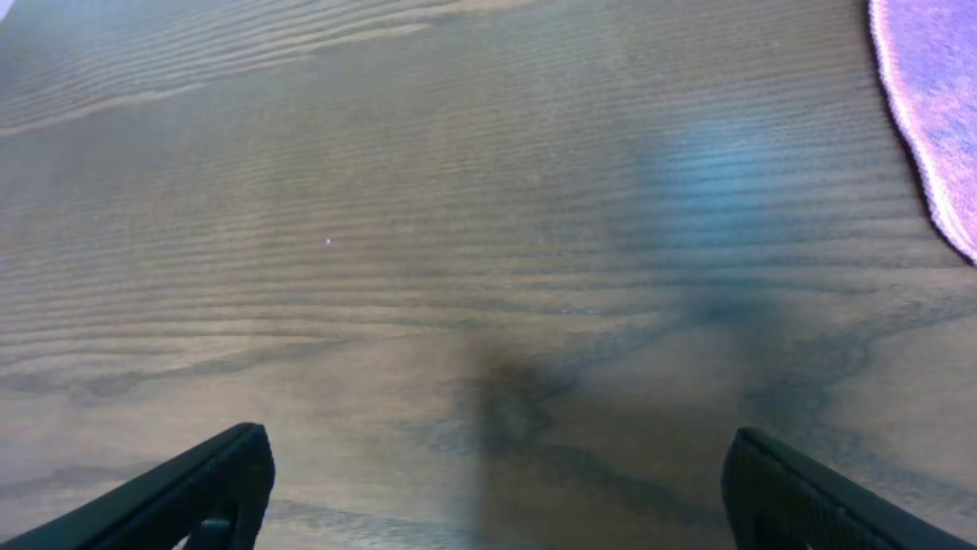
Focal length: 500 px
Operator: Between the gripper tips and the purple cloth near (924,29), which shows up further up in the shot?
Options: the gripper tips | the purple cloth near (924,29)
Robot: the purple cloth near (924,29)
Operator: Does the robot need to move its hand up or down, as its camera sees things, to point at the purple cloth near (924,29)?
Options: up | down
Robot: up
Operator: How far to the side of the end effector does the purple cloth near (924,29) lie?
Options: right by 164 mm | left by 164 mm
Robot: right by 164 mm
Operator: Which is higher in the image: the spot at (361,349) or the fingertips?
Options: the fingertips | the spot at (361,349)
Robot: the spot at (361,349)
